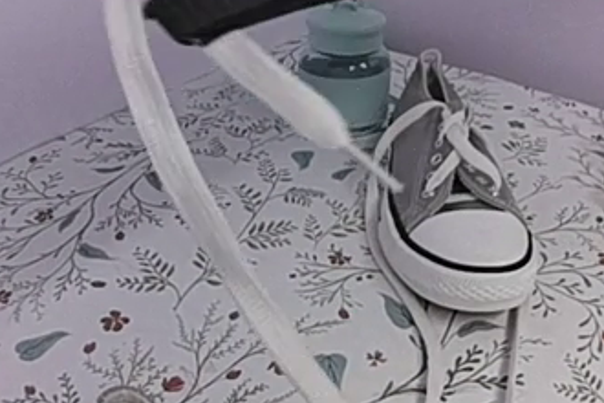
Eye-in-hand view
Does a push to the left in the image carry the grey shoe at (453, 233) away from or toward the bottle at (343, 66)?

toward

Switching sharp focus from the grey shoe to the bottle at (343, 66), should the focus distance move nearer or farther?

farther

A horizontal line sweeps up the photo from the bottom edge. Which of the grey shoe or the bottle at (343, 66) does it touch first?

the grey shoe

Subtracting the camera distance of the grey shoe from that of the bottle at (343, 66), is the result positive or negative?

positive

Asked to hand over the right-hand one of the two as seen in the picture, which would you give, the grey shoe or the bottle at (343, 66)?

the grey shoe

